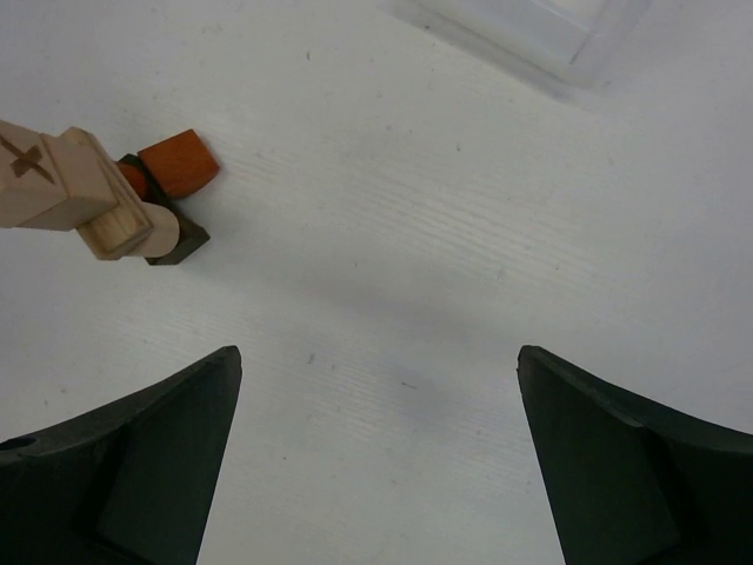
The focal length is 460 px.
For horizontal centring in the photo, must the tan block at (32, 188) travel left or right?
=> Right
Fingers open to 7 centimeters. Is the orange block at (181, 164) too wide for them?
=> No
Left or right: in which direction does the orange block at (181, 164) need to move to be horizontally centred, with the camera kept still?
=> Right
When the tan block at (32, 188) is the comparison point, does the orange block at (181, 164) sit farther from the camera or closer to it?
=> Farther
